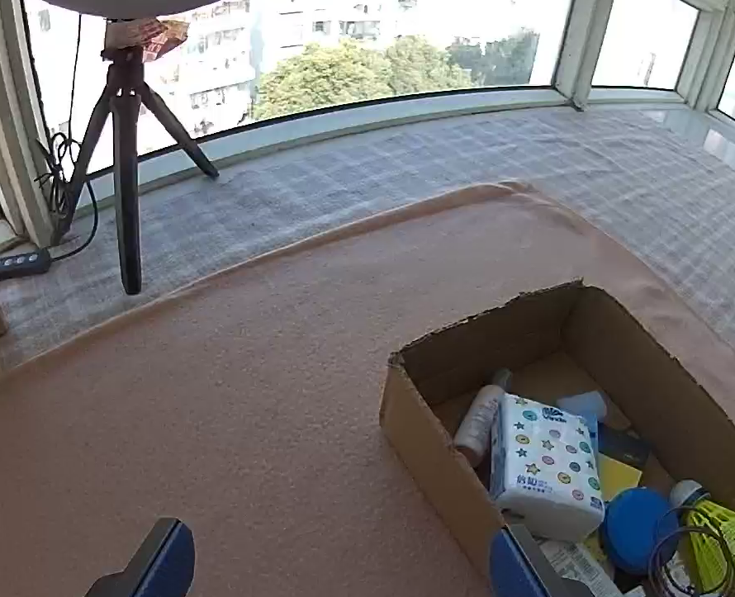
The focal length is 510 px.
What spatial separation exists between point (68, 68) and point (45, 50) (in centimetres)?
3.2

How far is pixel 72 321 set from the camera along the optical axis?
0.349m

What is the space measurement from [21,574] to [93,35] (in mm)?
441

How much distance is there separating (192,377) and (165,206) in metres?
0.234

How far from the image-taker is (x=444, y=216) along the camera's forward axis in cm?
48.8

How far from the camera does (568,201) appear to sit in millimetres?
563

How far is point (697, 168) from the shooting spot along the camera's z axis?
786 millimetres

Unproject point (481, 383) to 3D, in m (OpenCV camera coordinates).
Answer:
(0.075, 0.054, 0.323)

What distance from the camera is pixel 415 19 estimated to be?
634mm

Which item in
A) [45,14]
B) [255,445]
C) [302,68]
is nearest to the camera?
[255,445]

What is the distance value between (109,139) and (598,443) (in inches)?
21.18

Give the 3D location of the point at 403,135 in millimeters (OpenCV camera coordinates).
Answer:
(48, -215, 645)

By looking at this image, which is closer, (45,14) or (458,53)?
(45,14)

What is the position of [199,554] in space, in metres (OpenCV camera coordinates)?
(-0.087, 0.130, 0.228)

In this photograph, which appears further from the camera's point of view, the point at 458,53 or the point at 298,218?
the point at 458,53

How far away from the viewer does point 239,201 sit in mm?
489

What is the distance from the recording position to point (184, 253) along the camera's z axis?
41.9cm

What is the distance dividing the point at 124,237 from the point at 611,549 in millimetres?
394

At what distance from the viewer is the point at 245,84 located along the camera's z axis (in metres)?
0.549

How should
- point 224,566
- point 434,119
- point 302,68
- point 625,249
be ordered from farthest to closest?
point 434,119 > point 302,68 > point 625,249 > point 224,566

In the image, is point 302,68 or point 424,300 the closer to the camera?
point 424,300

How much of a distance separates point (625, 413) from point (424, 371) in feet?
0.510

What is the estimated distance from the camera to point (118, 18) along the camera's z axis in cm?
29.7
